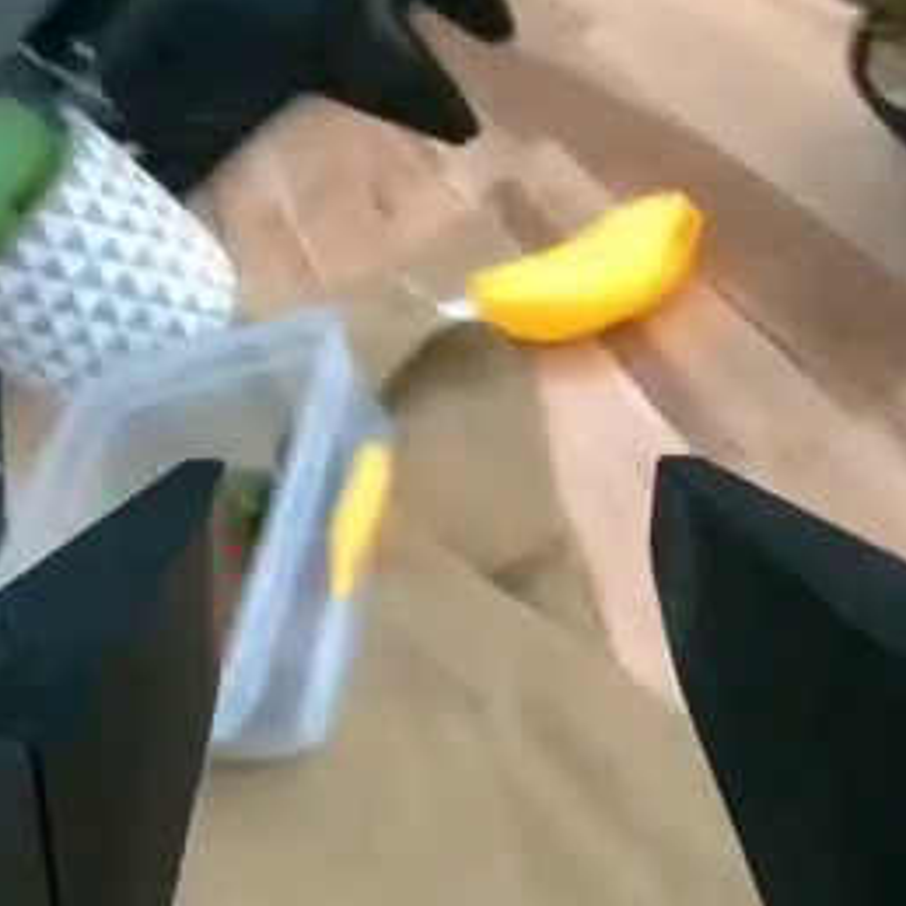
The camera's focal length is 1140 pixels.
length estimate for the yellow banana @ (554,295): 8.7cm
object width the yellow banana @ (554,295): 3.7cm
